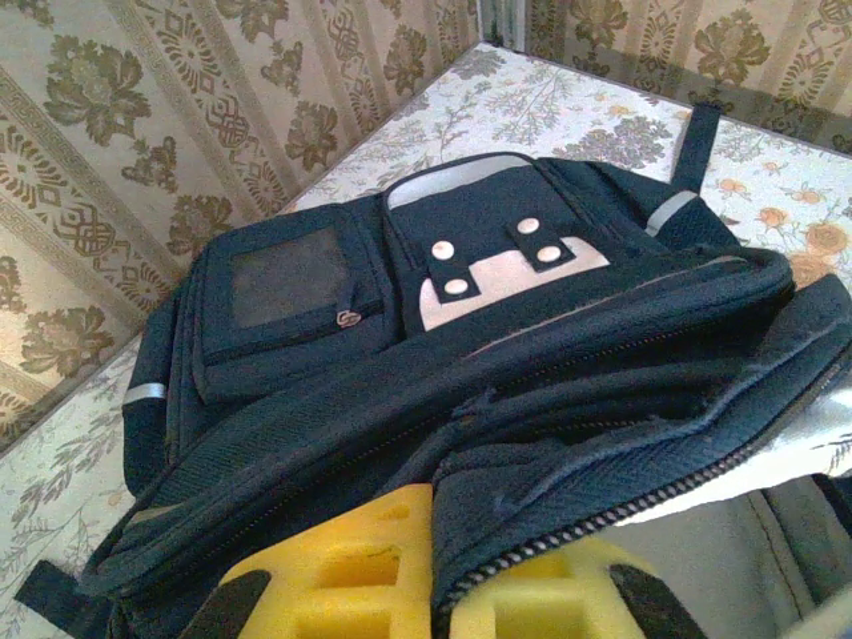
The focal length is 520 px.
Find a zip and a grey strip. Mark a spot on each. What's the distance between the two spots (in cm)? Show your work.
Zip: pixel (607, 518), depth: about 6.4 cm
Grey strip: pixel (675, 203), depth: about 33.3 cm
Gap across the image: about 16.9 cm
Depth gap = 33.3 - 6.4 = 26.9 cm
Total distance = sqrt(gap across the image^2 + depth gap^2) = sqrt(16.9^2 + 26.9^2) = 31.8 cm
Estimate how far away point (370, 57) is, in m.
0.518
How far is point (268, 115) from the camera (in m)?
0.458
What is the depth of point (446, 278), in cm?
32.6
